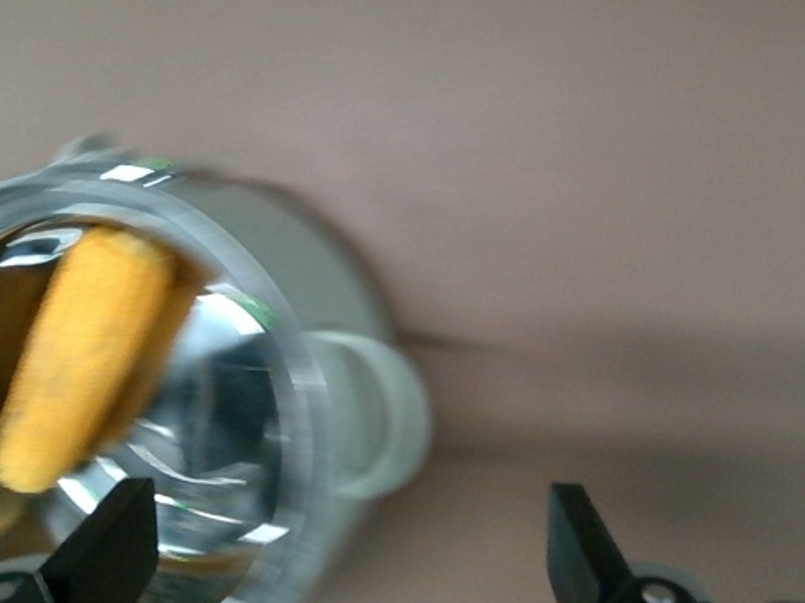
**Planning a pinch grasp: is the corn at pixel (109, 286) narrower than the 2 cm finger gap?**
no

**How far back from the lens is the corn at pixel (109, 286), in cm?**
30.5 cm

